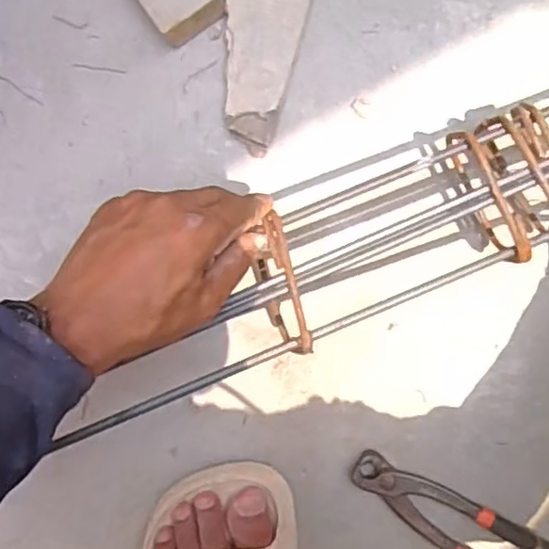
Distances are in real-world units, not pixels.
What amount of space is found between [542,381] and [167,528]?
1.034 feet

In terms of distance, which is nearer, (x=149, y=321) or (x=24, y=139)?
(x=149, y=321)

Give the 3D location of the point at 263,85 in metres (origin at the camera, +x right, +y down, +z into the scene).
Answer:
(-0.009, -0.154, 0.521)

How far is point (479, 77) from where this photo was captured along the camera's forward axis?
51.5cm

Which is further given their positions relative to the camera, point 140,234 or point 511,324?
point 511,324

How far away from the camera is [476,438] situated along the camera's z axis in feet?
1.720

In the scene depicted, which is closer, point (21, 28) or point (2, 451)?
point (2, 451)

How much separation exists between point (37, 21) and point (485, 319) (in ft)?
1.499

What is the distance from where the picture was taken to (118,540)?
0.557 meters

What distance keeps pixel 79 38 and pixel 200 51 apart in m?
0.108

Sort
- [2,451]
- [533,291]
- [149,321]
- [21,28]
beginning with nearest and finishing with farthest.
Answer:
[2,451] → [149,321] → [533,291] → [21,28]

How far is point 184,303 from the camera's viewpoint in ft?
1.228

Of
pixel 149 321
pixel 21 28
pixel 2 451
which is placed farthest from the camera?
pixel 21 28

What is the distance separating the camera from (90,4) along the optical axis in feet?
1.820

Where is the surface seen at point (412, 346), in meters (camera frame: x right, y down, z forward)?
(0.113, 0.058, 0.528)

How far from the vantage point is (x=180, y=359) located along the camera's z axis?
1.721ft

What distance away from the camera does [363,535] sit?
0.529 meters

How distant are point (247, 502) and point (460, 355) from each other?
0.661 ft

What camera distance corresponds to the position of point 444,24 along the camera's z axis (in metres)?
0.515

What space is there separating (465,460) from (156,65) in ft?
1.355

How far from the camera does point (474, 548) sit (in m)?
0.520

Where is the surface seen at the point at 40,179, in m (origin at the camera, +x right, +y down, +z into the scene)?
(-0.198, -0.082, 0.560)

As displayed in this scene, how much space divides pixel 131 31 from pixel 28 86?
101mm
